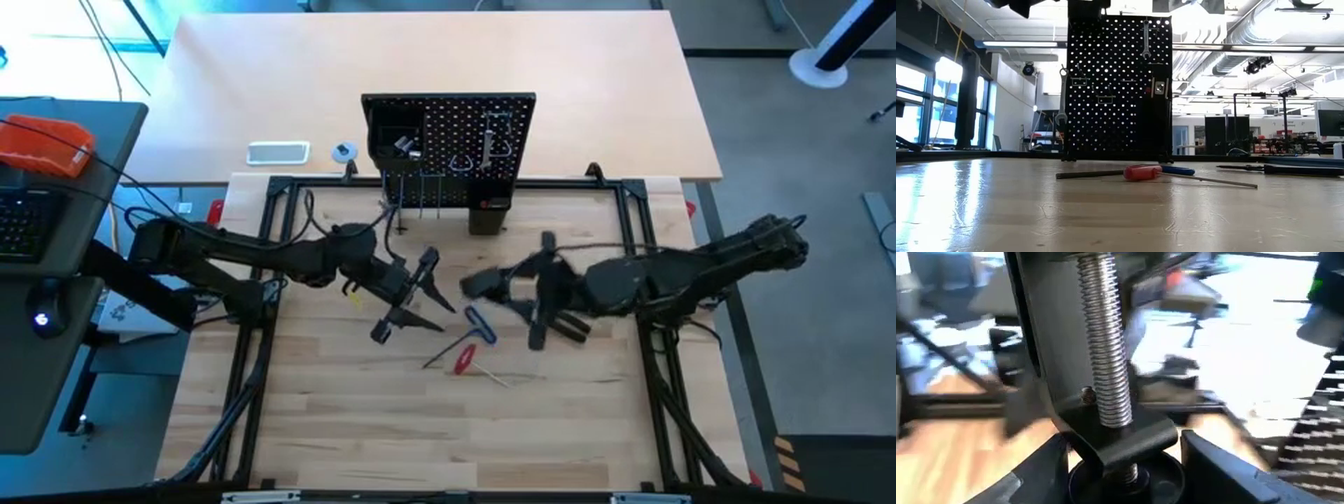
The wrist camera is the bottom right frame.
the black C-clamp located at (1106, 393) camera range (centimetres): 9
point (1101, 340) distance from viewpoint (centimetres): 8
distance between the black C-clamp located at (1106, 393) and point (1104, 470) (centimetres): 2
